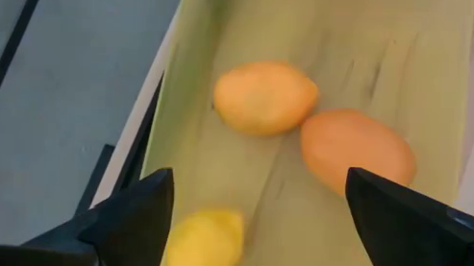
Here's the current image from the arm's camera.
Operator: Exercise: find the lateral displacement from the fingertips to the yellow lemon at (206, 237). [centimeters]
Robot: 2.8 centimetres left.
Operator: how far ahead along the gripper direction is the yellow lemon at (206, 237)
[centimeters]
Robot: Approx. 8.3 centimetres.
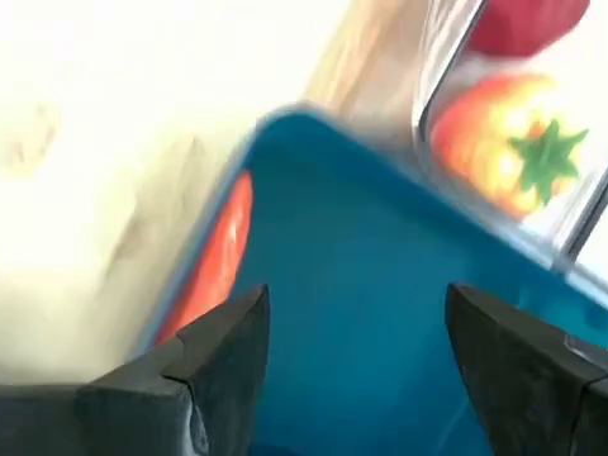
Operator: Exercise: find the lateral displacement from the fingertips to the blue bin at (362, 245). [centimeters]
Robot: 1.6 centimetres right.
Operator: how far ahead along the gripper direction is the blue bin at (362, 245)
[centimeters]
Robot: Approx. 14.0 centimetres.
